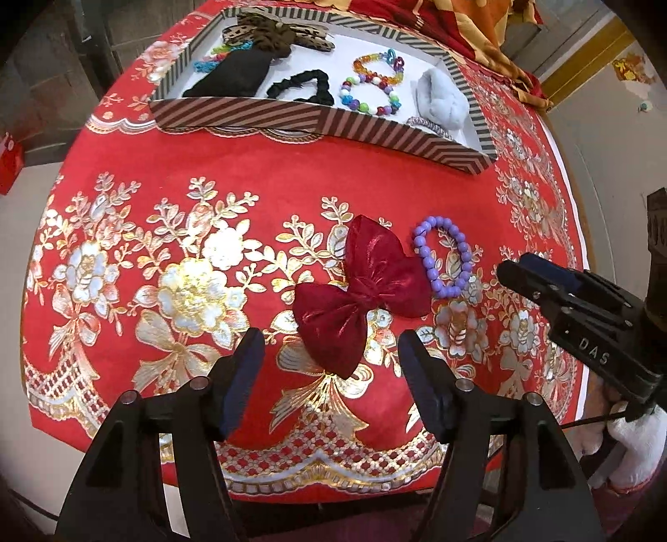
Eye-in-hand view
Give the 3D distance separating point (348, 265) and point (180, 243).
roughly 11.8cm
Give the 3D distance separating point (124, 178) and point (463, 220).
roughly 30.8cm
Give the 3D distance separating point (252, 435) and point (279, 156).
roughly 20.7cm
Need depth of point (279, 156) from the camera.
Its depth is about 18.6cm.
